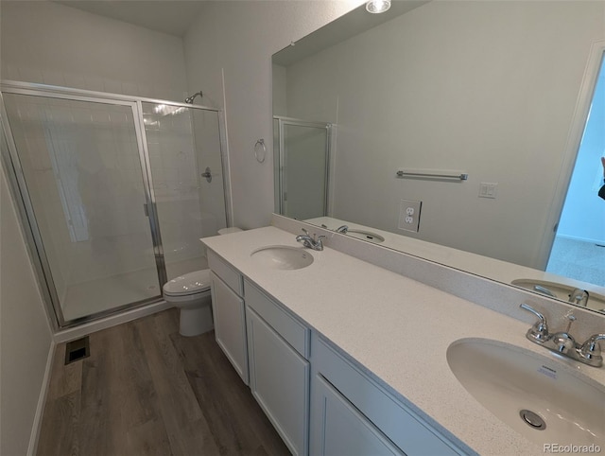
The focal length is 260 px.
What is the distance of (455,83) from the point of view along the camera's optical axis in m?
0.95

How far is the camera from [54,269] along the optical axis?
2160 mm

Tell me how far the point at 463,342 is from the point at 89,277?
331cm

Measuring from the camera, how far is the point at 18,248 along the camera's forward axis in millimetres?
1613

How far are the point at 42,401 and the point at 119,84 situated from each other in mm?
2832

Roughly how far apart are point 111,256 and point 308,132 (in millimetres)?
2524

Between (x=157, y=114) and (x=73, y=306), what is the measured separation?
6.22 ft

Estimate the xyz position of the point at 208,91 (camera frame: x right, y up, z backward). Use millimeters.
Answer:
(-960, 1395, -2615)

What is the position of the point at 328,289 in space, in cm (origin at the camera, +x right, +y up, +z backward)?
(11, -25, -105)

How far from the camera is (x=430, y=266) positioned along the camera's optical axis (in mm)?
1068

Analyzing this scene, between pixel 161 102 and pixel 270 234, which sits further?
pixel 161 102

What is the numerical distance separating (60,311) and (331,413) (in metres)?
2.31

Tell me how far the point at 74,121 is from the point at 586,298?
11.5 feet

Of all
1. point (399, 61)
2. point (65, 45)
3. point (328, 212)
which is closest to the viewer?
point (399, 61)

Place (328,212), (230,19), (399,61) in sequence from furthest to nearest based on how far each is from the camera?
(230,19), (328,212), (399,61)

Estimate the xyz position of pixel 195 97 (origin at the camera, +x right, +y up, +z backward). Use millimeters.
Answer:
(-1203, 1457, -2871)

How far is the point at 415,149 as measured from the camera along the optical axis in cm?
110

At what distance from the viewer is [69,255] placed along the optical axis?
2531mm

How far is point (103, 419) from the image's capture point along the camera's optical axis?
4.54 ft

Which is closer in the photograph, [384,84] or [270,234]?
[384,84]

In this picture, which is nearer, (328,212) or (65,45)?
(328,212)

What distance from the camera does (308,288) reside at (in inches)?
41.6

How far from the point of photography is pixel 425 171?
1078 millimetres
